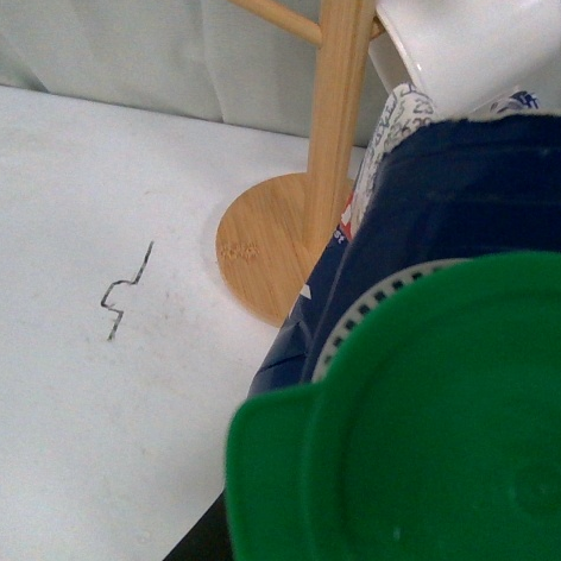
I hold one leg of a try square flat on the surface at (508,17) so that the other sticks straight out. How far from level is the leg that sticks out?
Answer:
32°.
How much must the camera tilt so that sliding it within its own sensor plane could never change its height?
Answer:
37°.
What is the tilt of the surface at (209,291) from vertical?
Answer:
90°.
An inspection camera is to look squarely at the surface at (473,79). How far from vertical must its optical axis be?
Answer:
84°.
